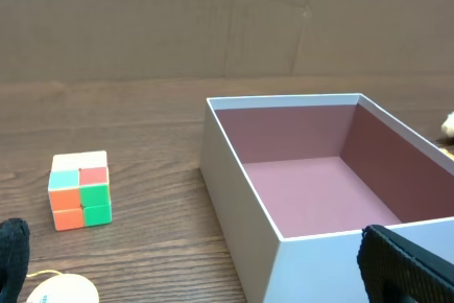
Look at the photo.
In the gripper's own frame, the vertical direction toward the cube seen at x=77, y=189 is down.
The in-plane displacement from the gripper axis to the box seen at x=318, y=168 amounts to 15.0 centimeters right and 16.8 centimeters down.
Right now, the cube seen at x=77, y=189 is 21.5 centimeters from the gripper tips.
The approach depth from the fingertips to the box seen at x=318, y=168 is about 27.5 centimeters.
